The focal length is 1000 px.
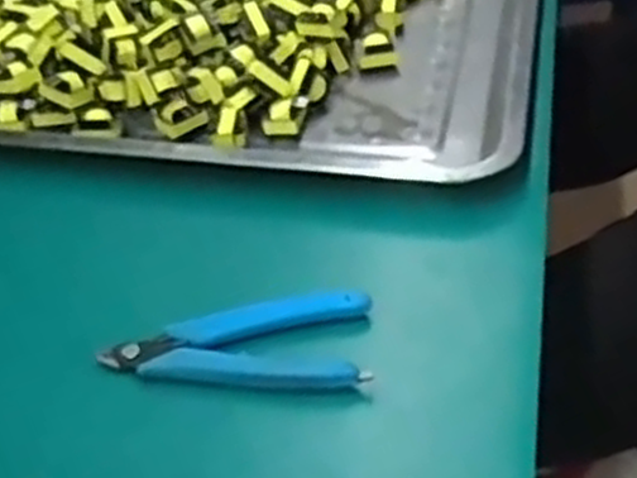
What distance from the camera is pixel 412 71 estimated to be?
61.8 cm

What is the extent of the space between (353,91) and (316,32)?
4.2 cm

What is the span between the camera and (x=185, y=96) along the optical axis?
56.4 centimetres

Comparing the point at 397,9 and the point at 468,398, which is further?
the point at 397,9

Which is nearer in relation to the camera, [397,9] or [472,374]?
[472,374]

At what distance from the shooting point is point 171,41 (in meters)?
0.59

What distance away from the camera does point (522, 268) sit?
468mm

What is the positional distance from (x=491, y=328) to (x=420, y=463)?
74 mm

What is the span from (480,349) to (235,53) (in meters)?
0.27

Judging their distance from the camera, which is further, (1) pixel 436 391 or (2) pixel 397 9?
(2) pixel 397 9

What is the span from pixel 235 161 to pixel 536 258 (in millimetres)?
167

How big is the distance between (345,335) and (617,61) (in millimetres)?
663

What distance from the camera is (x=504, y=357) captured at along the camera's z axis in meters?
0.42

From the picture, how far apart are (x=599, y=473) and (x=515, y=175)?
0.71 meters

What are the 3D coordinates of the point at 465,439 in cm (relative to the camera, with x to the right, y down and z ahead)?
(5.8, 7.9, 39.8)

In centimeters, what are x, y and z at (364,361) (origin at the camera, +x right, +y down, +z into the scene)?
(2.0, 5.3, 43.4)

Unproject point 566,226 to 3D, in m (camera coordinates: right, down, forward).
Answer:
(0.250, -0.012, 1.008)

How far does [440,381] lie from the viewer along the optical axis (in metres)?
0.42

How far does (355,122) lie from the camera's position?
57.6 centimetres

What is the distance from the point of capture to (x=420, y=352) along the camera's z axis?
17.03 inches

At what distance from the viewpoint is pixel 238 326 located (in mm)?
450
